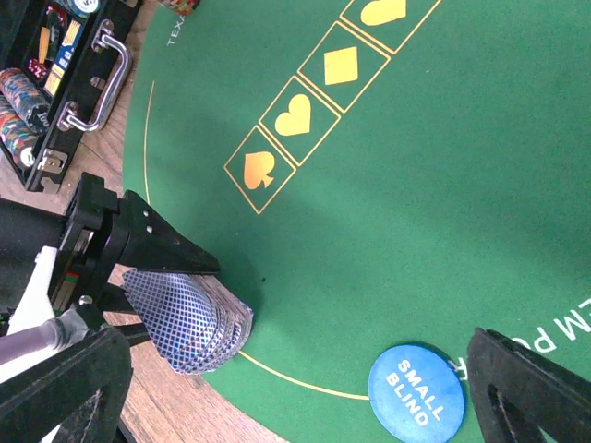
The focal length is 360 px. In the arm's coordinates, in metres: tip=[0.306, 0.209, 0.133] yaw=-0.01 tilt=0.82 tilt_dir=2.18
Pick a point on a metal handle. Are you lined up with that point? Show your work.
Metal handle: at (103, 41)
Spot straight below the gripper: (413, 324)
Offset right in the picture ≈ -0.295 m
Offset up in the picture ≈ 0.275 m
Picture right, in the arm's axes = (cos(yaw), sin(yaw)) = (cos(-0.01), sin(-0.01)) = (1.000, -0.010)
Picture up, in the arm's axes = (-sin(yaw), cos(yaw)) = (0.010, 1.000)
Move = offset right · picture right + offset up · picture up = -0.295 · (1.000, -0.010) + 0.275 · (0.010, 1.000) = (-0.292, 0.278) m
New position = tip + move = (0.306, 0.209) + (-0.292, 0.278) = (0.014, 0.487) m
Distance to move = √((-0.292)² + 0.278²) = 0.403 m
Lined up (within 0.02 m)? 0.403 ≥ 0.02, so no
